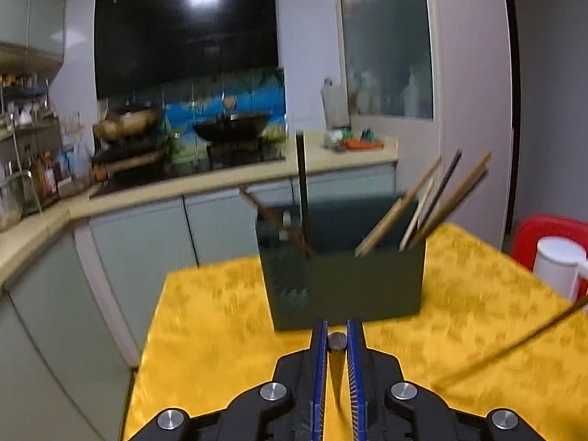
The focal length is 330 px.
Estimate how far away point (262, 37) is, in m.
1.19
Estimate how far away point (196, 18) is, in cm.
105.3
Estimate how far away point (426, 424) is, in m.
0.07
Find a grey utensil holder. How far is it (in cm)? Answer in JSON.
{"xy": [334, 286], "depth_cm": 41.5}
